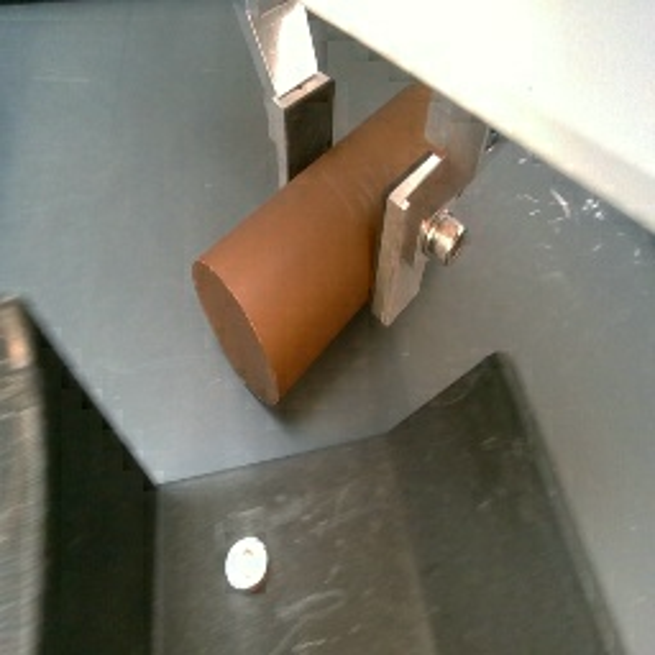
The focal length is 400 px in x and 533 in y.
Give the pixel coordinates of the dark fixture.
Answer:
[385,541]

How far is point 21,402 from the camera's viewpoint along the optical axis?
62mm

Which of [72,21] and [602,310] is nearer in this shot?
[602,310]

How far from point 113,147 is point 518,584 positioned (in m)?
0.209

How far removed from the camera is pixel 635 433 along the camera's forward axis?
0.137m

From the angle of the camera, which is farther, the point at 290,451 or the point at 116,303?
the point at 116,303

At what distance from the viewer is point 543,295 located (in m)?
0.161

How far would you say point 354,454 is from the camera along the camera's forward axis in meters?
0.123

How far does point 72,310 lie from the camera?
15.1 centimetres

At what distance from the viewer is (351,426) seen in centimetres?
13.5

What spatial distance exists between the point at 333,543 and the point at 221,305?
6.4cm

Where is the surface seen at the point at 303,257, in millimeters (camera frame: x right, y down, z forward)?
(-5, -17, 125)

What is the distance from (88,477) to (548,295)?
0.541ft

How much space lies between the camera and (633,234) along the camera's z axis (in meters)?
0.178

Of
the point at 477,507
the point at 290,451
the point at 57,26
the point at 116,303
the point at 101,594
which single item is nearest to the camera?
the point at 101,594

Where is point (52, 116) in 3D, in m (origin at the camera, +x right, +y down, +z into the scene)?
(-0.136, -0.082, 0.202)

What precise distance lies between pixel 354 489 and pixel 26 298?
0.136 meters

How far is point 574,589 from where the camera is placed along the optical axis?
0.082 meters
